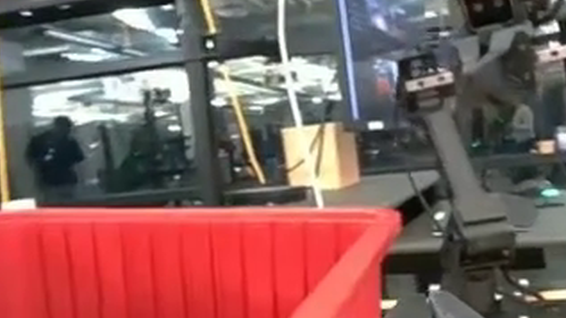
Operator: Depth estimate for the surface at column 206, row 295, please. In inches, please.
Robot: Around 23.5 inches
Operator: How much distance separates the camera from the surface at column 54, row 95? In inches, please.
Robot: Around 176.9 inches
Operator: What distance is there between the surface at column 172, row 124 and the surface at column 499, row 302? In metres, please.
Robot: Around 3.554 metres
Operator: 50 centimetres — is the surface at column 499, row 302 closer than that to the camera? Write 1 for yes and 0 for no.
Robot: 0
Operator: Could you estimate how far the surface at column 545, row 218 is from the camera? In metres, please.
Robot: Around 1.131 metres
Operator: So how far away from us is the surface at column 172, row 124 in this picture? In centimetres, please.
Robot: Around 412.7 centimetres
